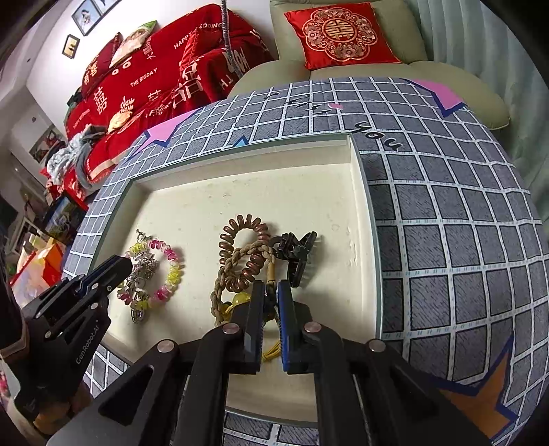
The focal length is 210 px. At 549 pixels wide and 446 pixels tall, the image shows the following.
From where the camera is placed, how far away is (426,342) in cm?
9.7

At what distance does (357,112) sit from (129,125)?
1.32 meters

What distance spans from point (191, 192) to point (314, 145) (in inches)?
5.79

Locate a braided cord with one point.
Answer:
[228,262]

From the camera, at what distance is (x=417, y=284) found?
119 millimetres

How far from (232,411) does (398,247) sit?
0.15 meters

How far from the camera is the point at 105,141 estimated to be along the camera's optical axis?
3.534 ft

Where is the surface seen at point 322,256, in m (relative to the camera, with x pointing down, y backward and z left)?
(0.016, -0.151, -0.039)

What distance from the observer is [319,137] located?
17.3cm

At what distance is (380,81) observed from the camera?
26.9cm

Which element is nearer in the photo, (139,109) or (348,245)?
(348,245)

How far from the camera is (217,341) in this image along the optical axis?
67mm

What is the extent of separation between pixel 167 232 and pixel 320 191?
16.4 cm

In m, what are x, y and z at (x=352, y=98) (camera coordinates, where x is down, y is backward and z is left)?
(-0.204, -0.252, -0.126)

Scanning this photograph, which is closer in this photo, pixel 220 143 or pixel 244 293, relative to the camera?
pixel 244 293

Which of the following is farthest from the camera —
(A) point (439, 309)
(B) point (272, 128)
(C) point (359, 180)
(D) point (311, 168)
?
(B) point (272, 128)

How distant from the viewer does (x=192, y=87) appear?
0.67m

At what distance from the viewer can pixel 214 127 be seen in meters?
0.31
